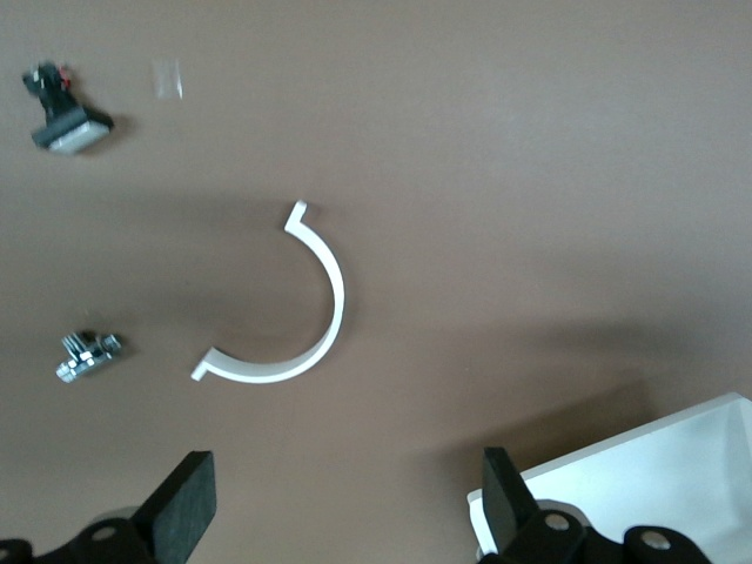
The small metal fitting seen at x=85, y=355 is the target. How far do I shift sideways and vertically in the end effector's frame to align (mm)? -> In the end effector's frame, pointing the fingers straight at the small metal fitting seen at x=85, y=355 calls for a shift of 261 mm left and 23 mm down.
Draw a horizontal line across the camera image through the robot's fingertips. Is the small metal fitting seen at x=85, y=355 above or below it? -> The small metal fitting seen at x=85, y=355 appears above the robot's fingertips in the camera image.
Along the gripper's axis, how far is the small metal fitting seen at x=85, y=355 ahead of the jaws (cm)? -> In the gripper's forward direction, the gap from the tips to the small metal fitting seen at x=85, y=355 measures 25.0 cm.
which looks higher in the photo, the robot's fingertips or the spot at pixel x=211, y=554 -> The robot's fingertips are higher in the photo.
